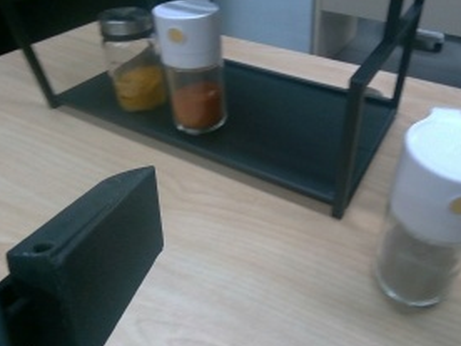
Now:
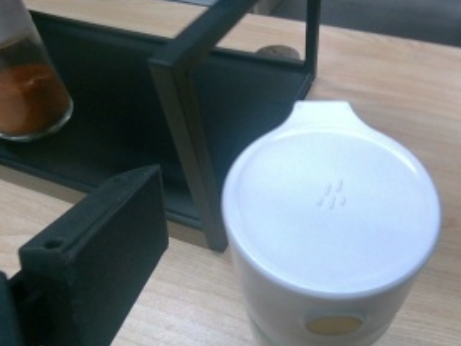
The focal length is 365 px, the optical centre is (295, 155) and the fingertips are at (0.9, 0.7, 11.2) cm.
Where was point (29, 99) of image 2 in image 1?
[207, 105]
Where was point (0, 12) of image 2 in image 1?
[214, 48]
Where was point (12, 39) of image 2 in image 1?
[213, 65]
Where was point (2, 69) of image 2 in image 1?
[199, 83]
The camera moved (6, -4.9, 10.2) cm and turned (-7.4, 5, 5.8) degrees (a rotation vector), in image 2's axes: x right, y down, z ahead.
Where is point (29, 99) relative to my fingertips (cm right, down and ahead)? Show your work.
Same point in image 1: (207, 105)
Lens distortion: small
With the camera's turn undone = (207, 105) rotated by (7.4, -5, -5.8) degrees = (162, 65)
Shift in x = 162 - 29 = 133 px
Pixels from centre = 162 - 295 = -133 px
Depth = (focal length × move right - pixels from centre × move ahead) / shift = (365 × 6 - (-133) × 10.2) / 133 = (2190 - (-1356.6)) / 133 = 3546.6 / 133 = 26.7 cm
Right of the camera ≈ -19.7 cm
Down from the camera ≈ -4.2 cm
Offset = (right, down, depth) - fingertips = (-19.7, -4.2, 26.7) - (0.9, 0.7, 11.2) = (-20.6, -4.9, 15.5) cm
Is that point where the fingertips would close? no
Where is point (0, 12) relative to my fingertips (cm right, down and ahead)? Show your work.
Same point in image 1: (214, 48)
Lens distortion: small
With the camera's turn undone = (214, 48) rotated by (7.4, -5, -5.8) degrees = (161, 2)
Shift in x = 161 - 0 = 161 px
Pixels from centre = 161 - 295 = -134 px
Depth = (focal length × move right - pixels from centre × move ahead) / shift = (365 × 6 - (-134) × 10.2) / 161 = (2190 - (-1366.8)) / 161 = 3556.8 / 161 = 22.1 cm
Right of the camera ≈ -18.0 cm
Down from the camera ≈ -8.8 cm
Offset = (right, down, depth) - fingertips = (-18.0, -8.8, 22.1) - (0.9, 0.7, 11.2) = (-18.9, -9.5, 10.9) cm
Is that point where the fingertips would close? no
